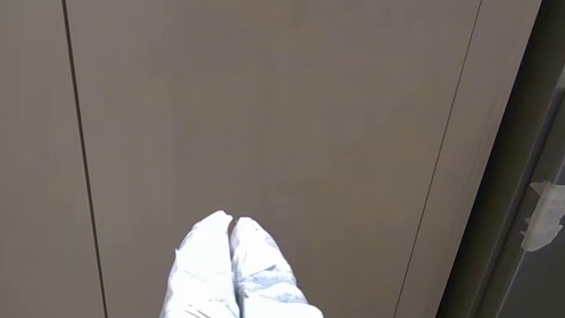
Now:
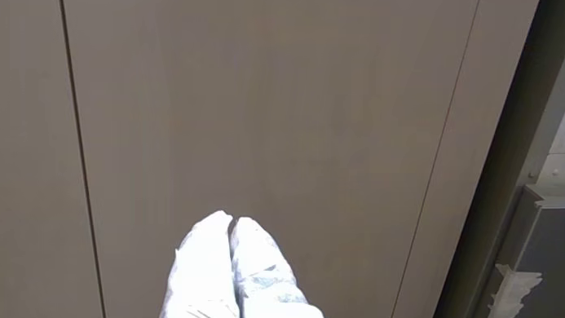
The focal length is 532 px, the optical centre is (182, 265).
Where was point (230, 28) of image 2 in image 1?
out of view
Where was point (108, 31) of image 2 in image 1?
out of view
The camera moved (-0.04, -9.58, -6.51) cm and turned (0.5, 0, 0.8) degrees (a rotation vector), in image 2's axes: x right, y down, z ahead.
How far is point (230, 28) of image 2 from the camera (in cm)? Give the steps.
In image 1: out of view, so can't triangulate
Estimated depth ≈ 74.4 cm
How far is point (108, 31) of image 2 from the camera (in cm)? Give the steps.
In image 1: out of view, so can't triangulate
Estimated depth ≈ 74.8 cm
